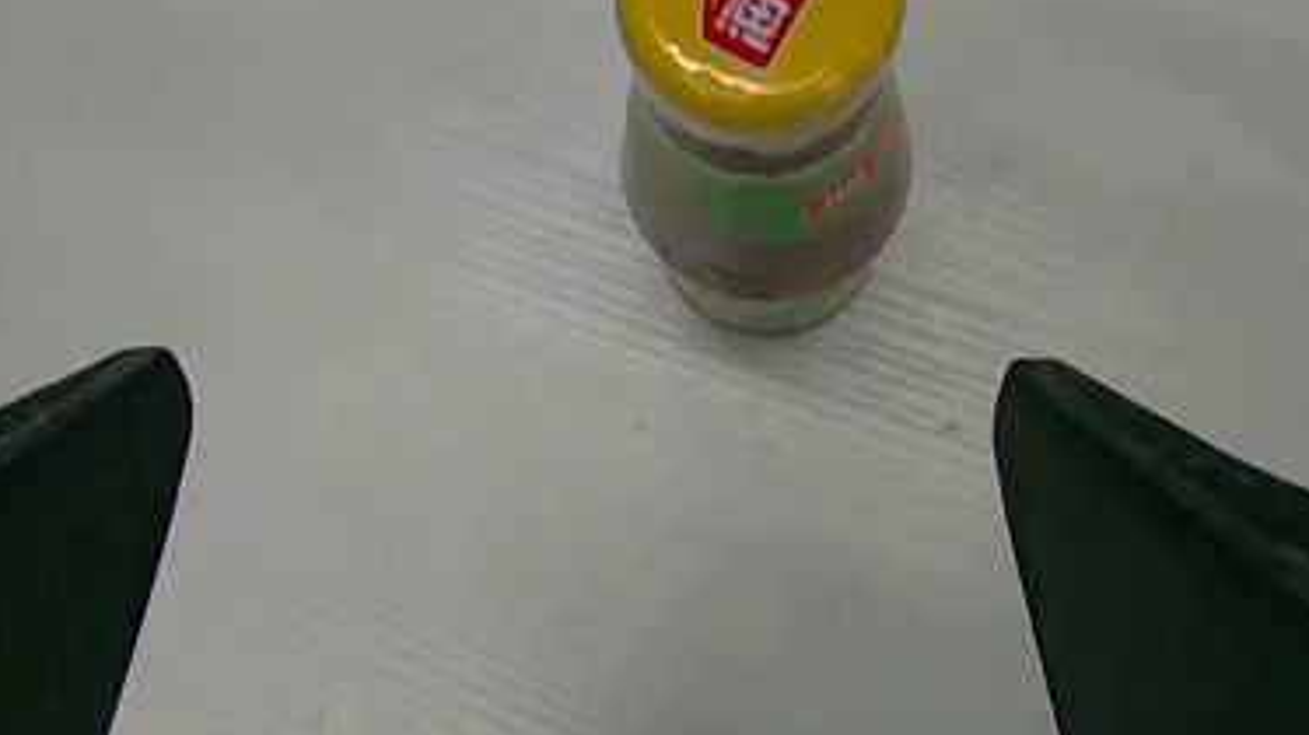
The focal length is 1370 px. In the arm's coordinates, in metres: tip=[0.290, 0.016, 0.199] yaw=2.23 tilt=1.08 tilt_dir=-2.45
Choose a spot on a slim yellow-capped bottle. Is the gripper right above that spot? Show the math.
Slim yellow-capped bottle: pixel (761, 85)
Spot straight below the gripper: (662, 451)
Gap right in the picture ≈ 0.018 m
Gap up in the picture ≈ 0.032 m
Picture right, in the arm's axes = (cos(yaw), sin(yaw)) = (cos(2.23), sin(2.23)) = (-0.612, 0.790)
Picture up, in the arm's axes = (-sin(yaw), cos(yaw)) = (-0.790, -0.612)
Move = gap right * picture right + gap up * picture up = 0.018 * (-0.612, 0.790) + 0.032 * (-0.790, -0.612) = (-0.036, -0.005) m
New position = tip + move = (0.290, 0.016) + (-0.036, -0.005) = (0.254, 0.011) m
Distance to move = sqrt((-0.036)^2 + (-0.005)^2) = 0.036 m
Lined up (within 0.02 m)? 0.036 >= 0.02, so no
